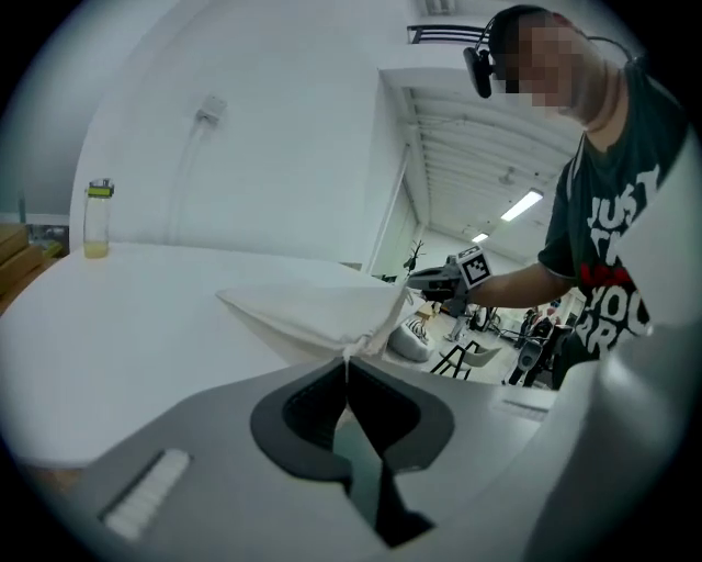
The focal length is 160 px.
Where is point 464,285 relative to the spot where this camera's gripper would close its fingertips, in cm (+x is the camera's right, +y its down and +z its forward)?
(24.7, -3.7, 21.0)

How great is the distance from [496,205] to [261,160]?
13.581 feet

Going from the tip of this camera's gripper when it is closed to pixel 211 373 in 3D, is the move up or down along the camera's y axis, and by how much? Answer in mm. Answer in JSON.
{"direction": "down", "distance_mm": 57}

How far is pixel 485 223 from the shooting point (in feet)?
12.027

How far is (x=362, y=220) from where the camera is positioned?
5.260ft

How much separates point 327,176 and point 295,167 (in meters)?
0.266

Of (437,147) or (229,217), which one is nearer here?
(229,217)

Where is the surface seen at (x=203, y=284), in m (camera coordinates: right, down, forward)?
(-0.318, 0.014, 0.297)

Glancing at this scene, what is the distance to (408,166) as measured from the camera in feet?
7.668

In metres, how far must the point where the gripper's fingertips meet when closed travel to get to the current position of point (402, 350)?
2.314

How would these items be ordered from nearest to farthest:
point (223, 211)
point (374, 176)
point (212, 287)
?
point (212, 287) < point (223, 211) < point (374, 176)

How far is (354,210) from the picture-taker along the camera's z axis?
1400mm

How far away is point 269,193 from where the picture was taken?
27.27 inches

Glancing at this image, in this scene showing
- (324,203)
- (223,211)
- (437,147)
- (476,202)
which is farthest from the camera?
(476,202)

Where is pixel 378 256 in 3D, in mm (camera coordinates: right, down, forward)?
(566, -411, 2990)

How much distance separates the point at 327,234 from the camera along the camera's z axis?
1.201 meters

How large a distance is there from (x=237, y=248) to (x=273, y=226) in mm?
217

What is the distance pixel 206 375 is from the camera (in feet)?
0.450

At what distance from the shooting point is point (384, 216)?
2071 millimetres

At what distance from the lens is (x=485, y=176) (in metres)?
1.984

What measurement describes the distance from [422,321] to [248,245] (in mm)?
3146

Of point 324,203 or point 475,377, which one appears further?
point 475,377

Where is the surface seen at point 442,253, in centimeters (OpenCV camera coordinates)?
(336.9, -91.5, 540.7)

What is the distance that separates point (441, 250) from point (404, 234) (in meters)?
2.245

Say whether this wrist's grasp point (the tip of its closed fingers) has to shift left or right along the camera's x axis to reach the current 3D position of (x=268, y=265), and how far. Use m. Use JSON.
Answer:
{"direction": "left", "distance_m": 0.304}

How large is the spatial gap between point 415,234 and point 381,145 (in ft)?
15.181

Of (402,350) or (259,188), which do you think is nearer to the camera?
(259,188)
